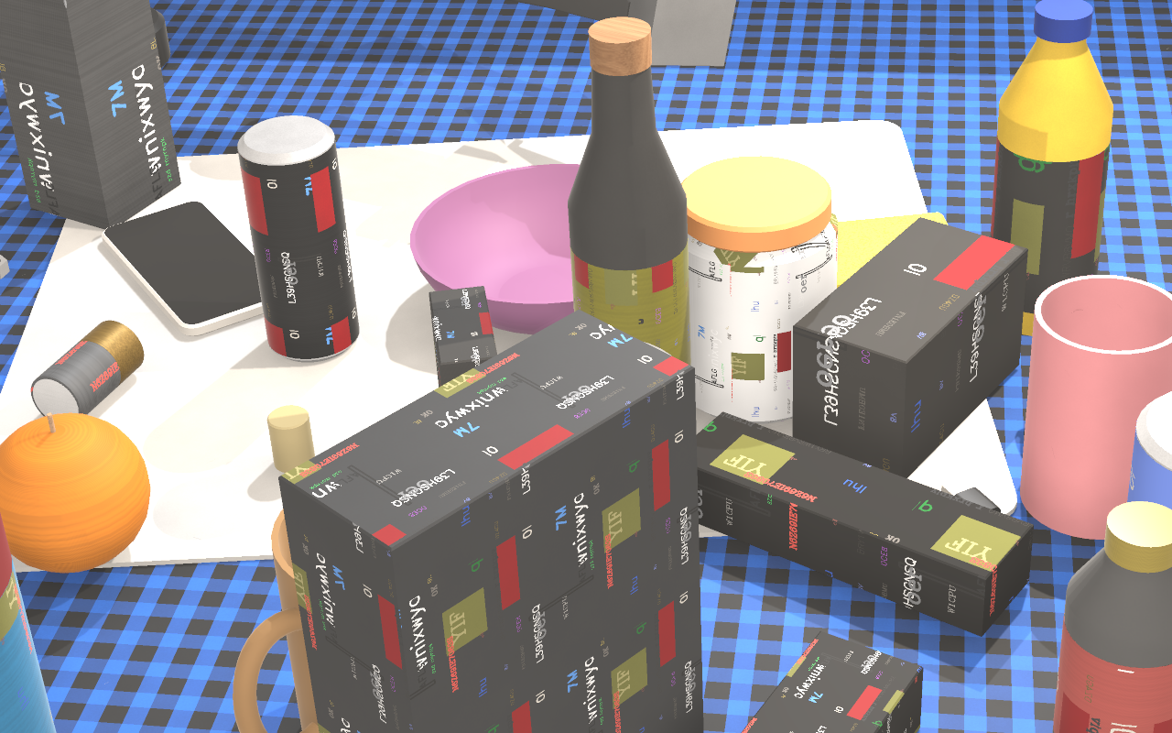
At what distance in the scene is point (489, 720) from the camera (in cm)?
80.9

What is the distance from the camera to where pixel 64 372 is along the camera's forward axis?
115.1 centimetres

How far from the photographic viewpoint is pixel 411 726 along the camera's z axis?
778 mm

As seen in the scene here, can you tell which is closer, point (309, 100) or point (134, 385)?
point (134, 385)

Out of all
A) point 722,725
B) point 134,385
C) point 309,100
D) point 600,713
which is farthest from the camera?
point 309,100

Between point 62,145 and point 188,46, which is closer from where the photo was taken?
point 62,145

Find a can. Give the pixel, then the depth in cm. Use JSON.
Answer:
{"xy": [299, 237], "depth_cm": 115.7}

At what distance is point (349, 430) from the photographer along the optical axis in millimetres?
1148

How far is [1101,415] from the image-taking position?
1003 mm

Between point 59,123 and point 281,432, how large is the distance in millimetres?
331

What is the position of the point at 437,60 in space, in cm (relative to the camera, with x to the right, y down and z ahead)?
(-10.8, -22.2, 154.0)

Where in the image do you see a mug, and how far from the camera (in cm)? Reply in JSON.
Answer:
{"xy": [1090, 396], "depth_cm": 99.9}

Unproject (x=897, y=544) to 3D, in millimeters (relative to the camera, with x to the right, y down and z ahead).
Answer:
(145, 83, 987)

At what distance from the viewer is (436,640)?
0.768 meters

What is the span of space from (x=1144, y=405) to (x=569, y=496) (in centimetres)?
34.3

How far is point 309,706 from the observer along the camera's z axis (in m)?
0.909

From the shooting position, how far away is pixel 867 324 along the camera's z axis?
107.2 centimetres

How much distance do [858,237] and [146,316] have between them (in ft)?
1.387

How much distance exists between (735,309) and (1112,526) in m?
0.292
